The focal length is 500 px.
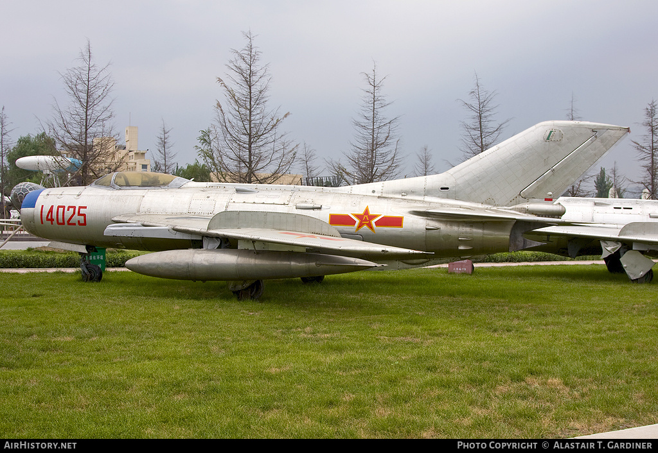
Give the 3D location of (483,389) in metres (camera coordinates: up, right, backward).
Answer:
(-1.67, 1.57, -5.08)

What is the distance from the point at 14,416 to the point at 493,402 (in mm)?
4224

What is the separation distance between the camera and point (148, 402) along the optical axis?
4.61 meters

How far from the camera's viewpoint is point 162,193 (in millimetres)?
12188

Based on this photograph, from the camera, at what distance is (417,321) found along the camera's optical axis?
336 inches

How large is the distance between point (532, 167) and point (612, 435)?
26.8ft

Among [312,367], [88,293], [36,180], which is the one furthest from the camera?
[36,180]

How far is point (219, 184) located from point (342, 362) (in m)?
7.65

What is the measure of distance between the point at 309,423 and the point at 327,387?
0.86 metres

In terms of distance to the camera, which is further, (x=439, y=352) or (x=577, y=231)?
(x=577, y=231)

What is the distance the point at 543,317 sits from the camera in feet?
29.5

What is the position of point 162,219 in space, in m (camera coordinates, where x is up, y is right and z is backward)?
(0.15, -3.68, -11.05)

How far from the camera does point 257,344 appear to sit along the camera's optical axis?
6.90 meters

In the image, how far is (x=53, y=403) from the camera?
454 centimetres

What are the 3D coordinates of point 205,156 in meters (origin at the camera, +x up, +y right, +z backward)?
(3.22, -5.71, -23.02)

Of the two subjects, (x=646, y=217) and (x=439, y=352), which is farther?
(x=646, y=217)

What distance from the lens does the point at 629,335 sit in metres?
7.43

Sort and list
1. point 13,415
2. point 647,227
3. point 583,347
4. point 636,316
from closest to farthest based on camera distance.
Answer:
1. point 13,415
2. point 583,347
3. point 636,316
4. point 647,227

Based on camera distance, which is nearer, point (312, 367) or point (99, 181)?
point (312, 367)

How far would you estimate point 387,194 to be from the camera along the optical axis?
460 inches

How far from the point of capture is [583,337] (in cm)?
731

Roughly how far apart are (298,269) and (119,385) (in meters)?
4.95

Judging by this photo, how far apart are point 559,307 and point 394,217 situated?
381 cm
